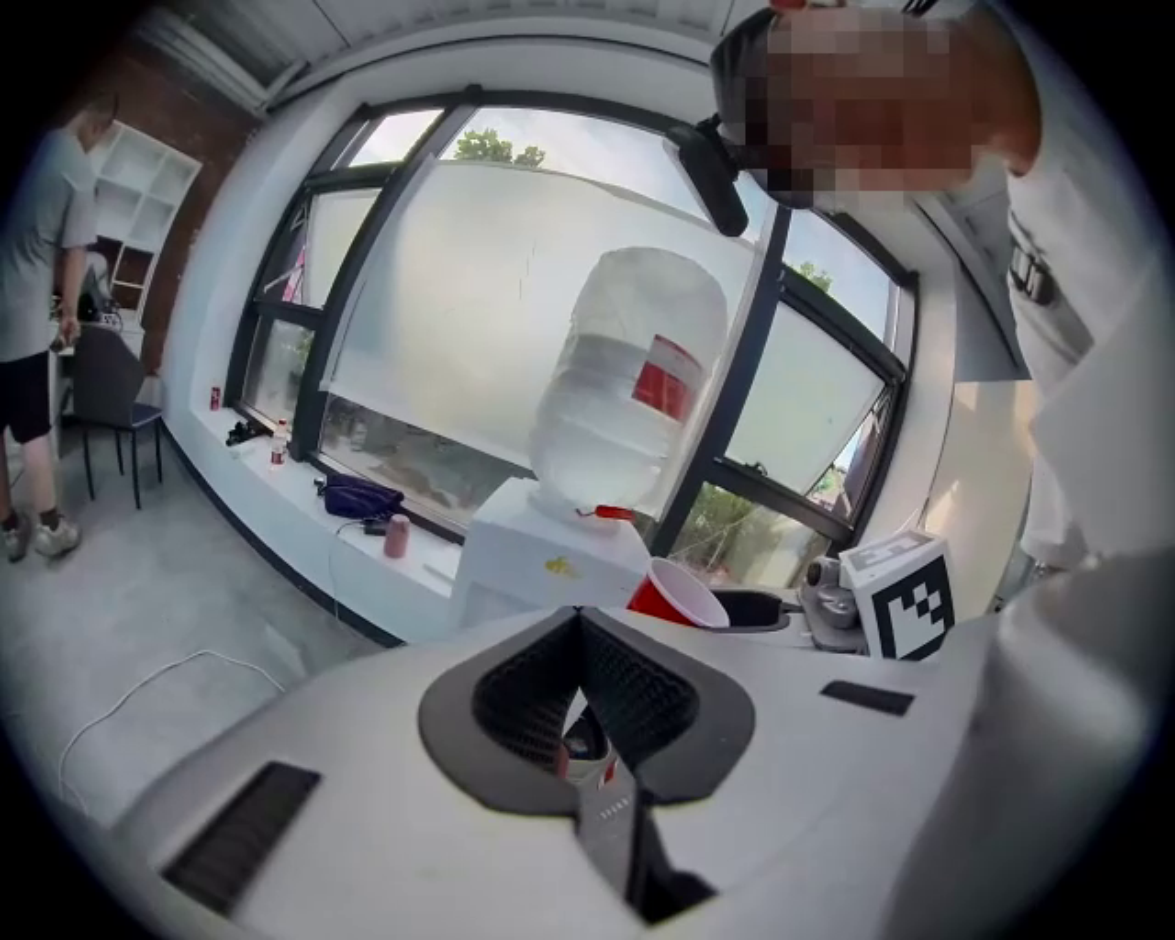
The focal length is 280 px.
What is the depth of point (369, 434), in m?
1.092
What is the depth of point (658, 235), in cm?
89.0
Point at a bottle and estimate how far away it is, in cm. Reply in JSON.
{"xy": [650, 318], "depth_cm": 35.5}
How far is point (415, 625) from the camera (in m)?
0.791
